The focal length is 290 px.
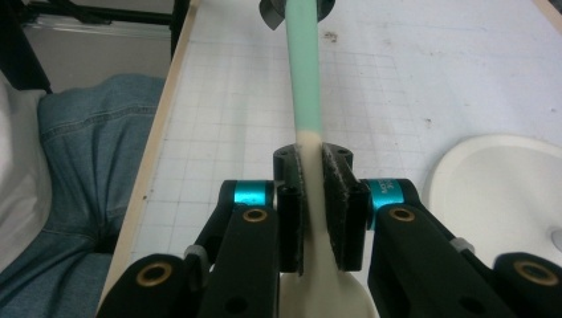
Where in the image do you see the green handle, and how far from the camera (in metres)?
[304, 80], 0.114 metres

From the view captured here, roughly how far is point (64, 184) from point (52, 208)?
29mm

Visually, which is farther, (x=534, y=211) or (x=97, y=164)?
(x=97, y=164)

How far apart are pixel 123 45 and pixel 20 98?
1079 millimetres

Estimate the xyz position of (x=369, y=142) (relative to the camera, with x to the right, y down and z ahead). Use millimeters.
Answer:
(83, -15, 271)

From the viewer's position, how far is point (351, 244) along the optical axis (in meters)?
0.08

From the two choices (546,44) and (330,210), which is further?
(546,44)

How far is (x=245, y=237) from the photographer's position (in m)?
0.06

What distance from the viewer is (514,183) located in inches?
9.72

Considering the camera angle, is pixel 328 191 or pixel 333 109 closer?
pixel 328 191

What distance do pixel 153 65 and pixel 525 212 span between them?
4.183 feet

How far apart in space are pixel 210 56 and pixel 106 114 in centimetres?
14.5

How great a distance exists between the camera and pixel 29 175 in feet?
0.90

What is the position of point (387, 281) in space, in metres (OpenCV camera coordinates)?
(0.024, 0.028, 0.065)

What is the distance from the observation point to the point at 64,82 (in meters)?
1.10

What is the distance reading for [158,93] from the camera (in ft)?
1.19

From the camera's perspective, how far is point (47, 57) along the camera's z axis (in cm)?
116.3

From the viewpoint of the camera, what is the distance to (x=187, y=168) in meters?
0.24
